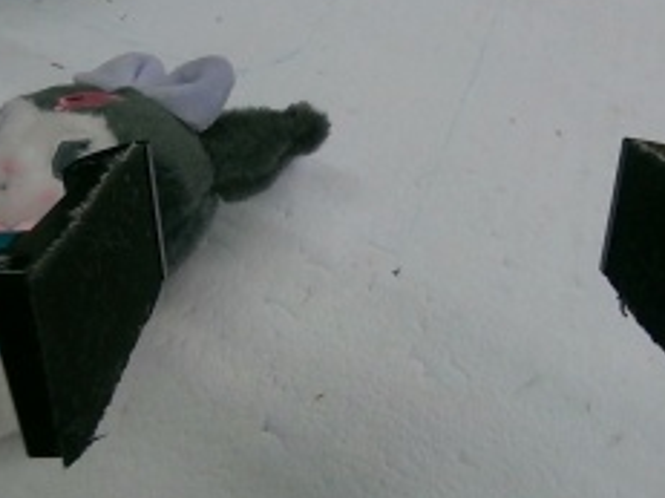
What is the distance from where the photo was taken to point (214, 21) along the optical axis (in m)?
0.26

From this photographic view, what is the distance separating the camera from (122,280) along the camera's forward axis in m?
0.09

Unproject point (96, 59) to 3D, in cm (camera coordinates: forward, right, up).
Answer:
(24.3, -9.3, 7.5)

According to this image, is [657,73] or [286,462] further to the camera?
[657,73]

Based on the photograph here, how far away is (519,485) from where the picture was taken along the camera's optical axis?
16.7 centimetres

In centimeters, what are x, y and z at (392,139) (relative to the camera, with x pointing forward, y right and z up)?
(23.2, 2.3, 4.1)

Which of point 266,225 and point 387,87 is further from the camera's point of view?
point 387,87

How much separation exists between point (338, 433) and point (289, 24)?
0.18 m

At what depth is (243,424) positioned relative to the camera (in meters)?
0.17

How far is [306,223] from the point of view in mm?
208

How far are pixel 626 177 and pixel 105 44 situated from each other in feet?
0.70

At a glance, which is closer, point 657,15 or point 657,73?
point 657,73

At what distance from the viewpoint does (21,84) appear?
0.755 feet

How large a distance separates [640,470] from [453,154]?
11.8 centimetres

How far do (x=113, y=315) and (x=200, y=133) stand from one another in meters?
0.10

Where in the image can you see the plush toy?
(113,139)

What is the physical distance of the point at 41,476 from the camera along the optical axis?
0.16 metres

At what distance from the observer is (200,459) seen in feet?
0.53
